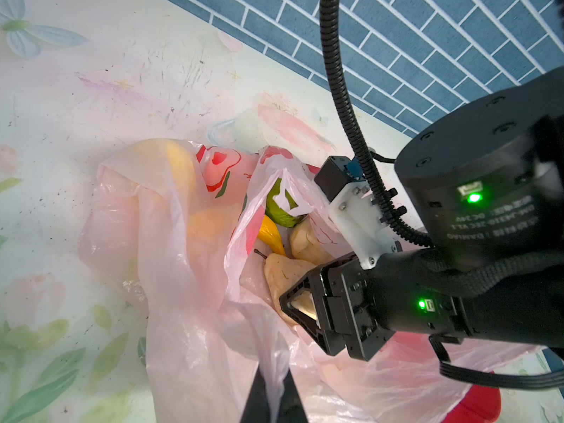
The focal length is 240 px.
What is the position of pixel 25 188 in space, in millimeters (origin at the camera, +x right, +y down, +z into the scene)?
(-248, -22, 219)

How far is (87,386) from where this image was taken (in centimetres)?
17.4

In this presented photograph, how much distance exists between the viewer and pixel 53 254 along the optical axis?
0.205 m

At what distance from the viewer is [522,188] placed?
0.278 ft

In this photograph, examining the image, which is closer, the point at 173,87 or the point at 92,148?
the point at 92,148

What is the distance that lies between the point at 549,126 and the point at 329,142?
17.70 inches

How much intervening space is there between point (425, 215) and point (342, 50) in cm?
59.1

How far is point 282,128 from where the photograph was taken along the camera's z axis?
18.07 inches

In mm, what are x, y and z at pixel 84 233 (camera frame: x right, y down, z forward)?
(-195, 20, 223)

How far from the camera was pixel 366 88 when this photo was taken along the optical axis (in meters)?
0.657

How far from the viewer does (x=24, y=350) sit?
6.60 inches

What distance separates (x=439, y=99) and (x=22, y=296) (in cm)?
88.9

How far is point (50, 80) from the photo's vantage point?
0.284 m

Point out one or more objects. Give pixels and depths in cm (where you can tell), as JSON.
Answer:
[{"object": "red flower-shaped dish", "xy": [479, 406]}, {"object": "yellow banana", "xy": [271, 234], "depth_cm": 28.7}]

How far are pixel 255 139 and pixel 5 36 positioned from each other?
31.7 cm

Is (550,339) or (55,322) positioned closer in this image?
(550,339)

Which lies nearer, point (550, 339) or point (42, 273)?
point (550, 339)

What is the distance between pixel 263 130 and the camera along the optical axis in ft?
1.413
